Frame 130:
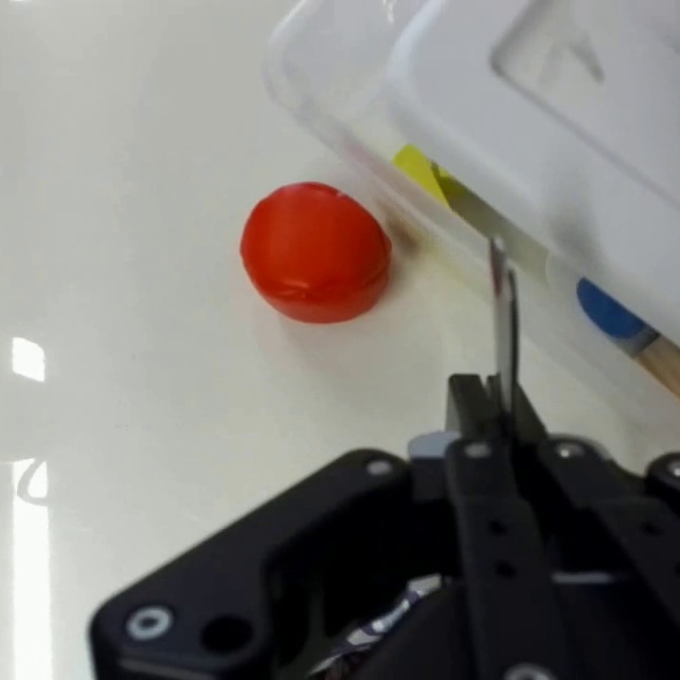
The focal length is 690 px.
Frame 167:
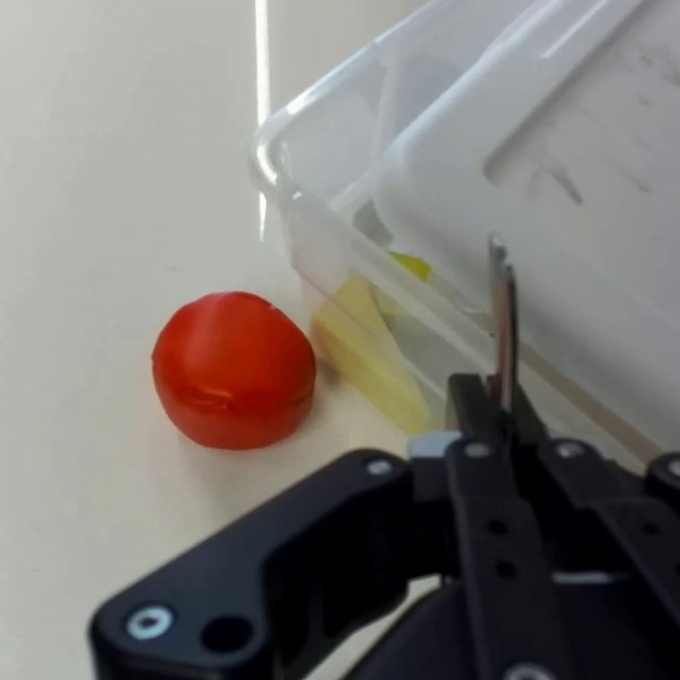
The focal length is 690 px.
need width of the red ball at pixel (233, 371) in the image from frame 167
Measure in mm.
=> 57 mm.
